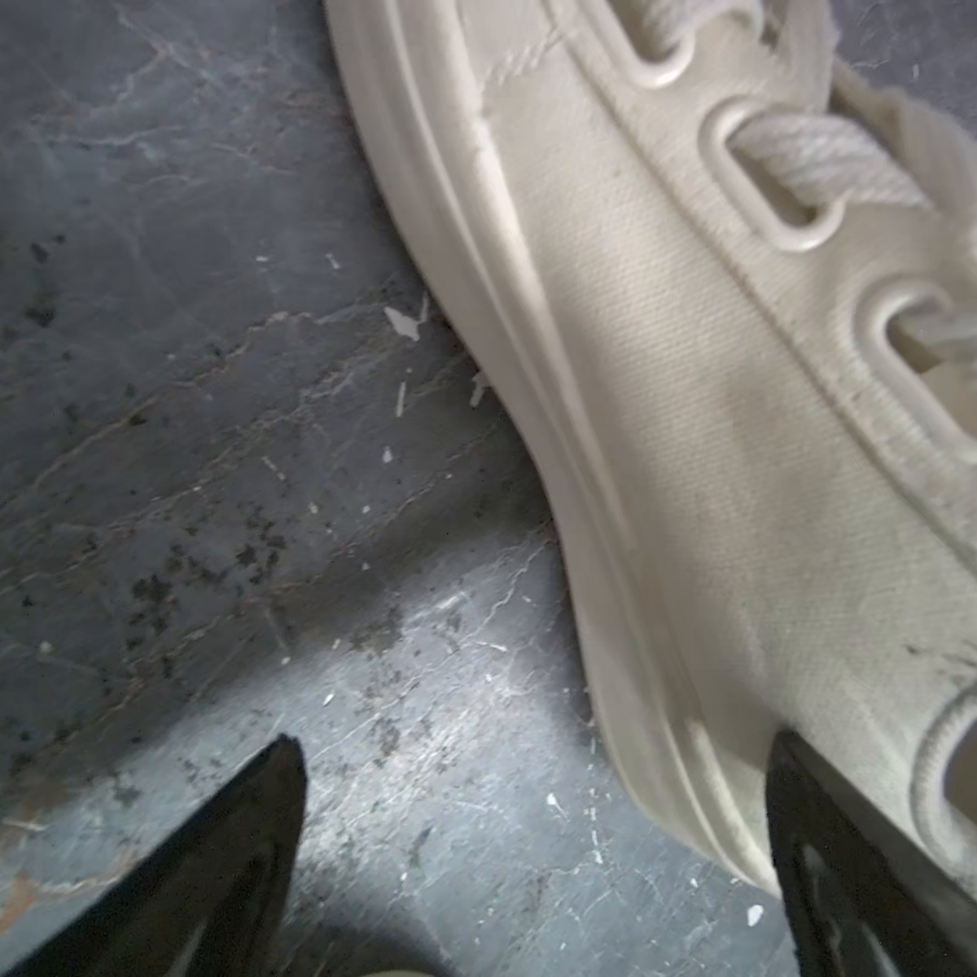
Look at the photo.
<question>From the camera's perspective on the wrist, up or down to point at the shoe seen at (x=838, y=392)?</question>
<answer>up</answer>
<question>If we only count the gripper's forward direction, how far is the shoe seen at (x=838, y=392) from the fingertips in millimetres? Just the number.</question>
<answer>16</answer>
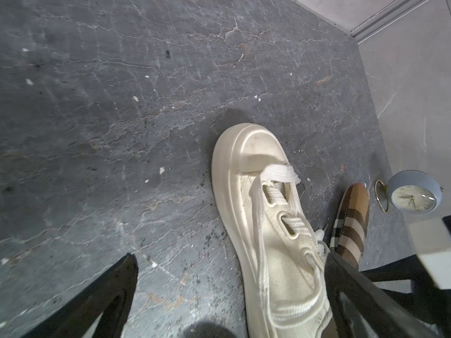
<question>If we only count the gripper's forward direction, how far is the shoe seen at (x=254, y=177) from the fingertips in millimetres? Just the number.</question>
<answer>97</answer>
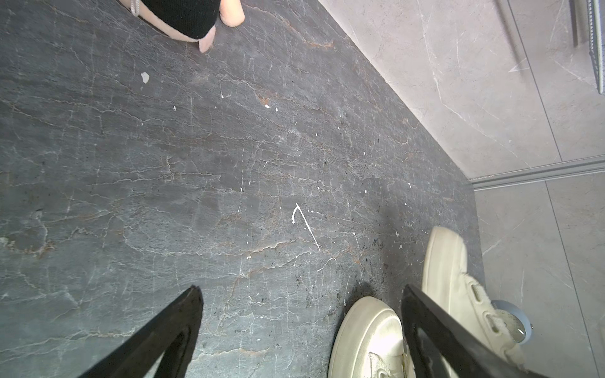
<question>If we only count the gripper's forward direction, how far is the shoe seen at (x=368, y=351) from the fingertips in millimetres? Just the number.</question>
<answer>71</answer>
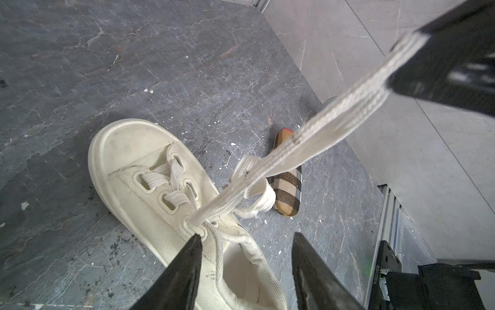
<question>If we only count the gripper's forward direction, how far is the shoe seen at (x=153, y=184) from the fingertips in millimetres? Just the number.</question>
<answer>66</answer>
